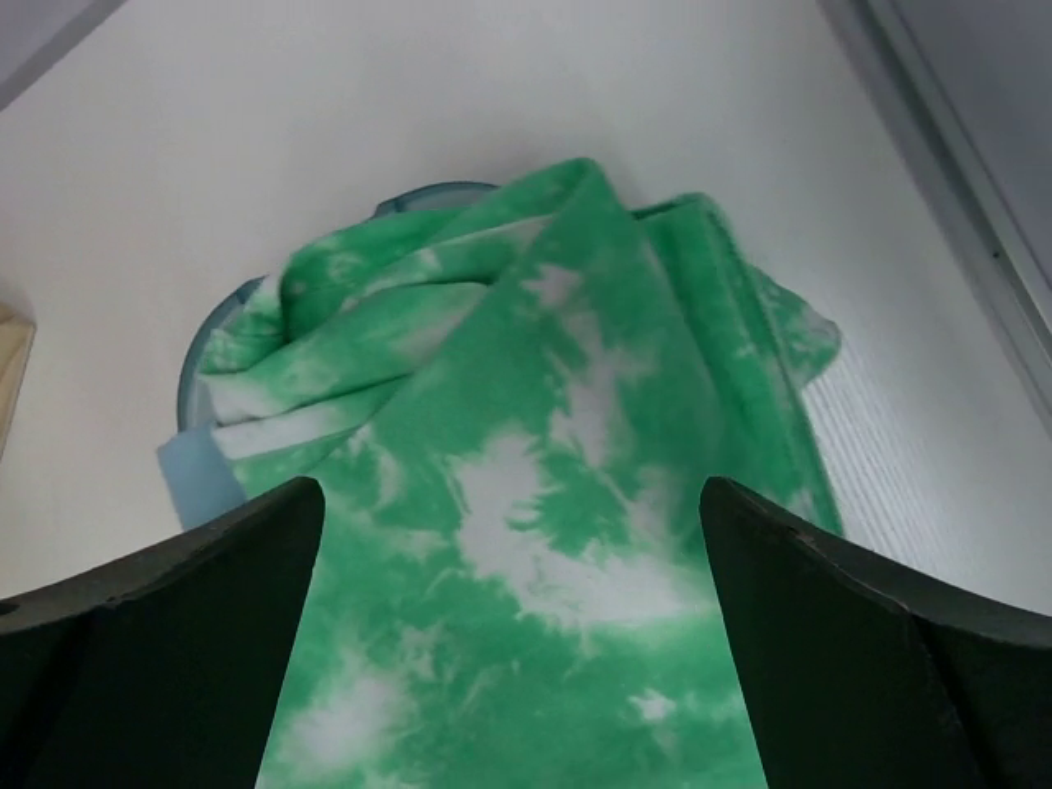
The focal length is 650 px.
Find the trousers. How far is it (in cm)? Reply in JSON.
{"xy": [541, 477], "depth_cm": 23.3}
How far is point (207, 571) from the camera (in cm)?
9.4
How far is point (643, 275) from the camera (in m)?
0.191
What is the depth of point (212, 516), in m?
0.323
